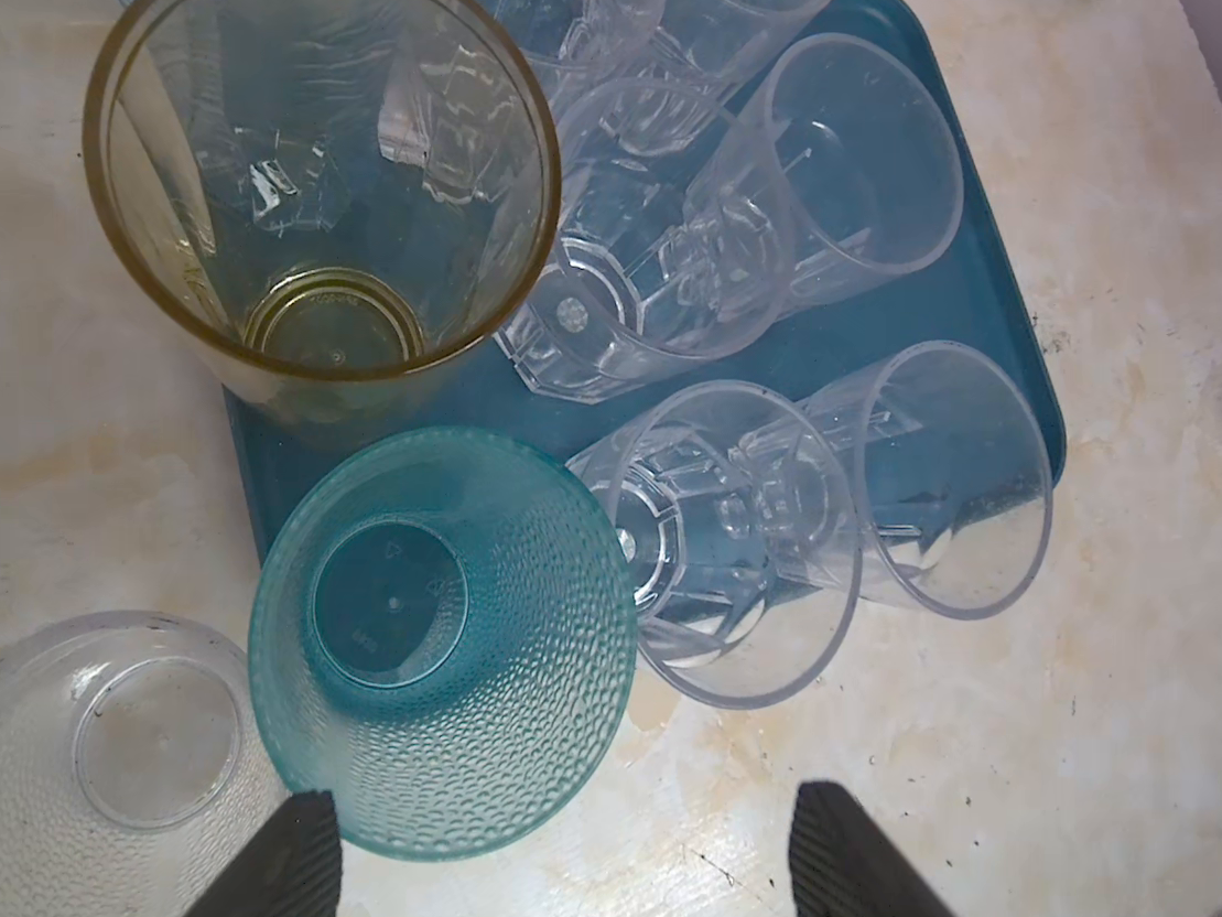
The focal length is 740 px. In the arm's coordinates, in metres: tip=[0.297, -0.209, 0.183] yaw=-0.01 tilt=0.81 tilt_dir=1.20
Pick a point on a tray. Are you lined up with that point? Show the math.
Tray: pixel (962, 299)
Going straight down, the gripper lands at: (419, 740)
Gap right in the image ≈ 0.283 m
Gap up in the image ≈ 0.182 m
Image right, in the arm's axes = (cos(yaw), sin(yaw)) = (cos(-0.01), sin(-0.01)) = (1.000, -0.010)
Image up, in the arm's axes = (-sin(yaw), cos(yaw)) = (0.010, 1.000)
Move = gap right · image right + gap up · image up = 0.283 · (1.000, -0.010) + 0.182 · (0.010, 1.000) = (0.285, 0.179) m
Goal = tip + move = (0.297, -0.209) + (0.285, 0.179) = (0.582, -0.030) m
Length of the move = √(0.285² + 0.179²) = 0.337 m
Lined up (within 0.02 m)? 0.337 ≥ 0.02, so no
